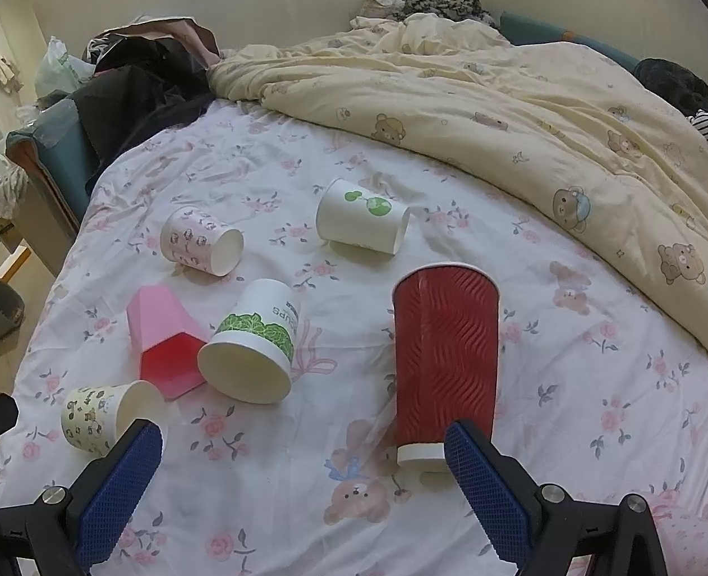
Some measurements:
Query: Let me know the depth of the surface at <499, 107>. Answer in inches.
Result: 18.4 inches
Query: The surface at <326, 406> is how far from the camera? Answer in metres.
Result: 0.248 metres
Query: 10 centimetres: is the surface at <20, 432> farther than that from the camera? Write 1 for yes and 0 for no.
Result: 1
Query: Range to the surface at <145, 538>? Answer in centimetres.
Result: 16.5 centimetres
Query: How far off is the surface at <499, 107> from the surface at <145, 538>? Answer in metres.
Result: 0.677 metres
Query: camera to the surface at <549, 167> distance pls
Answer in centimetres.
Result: 35.1 centimetres
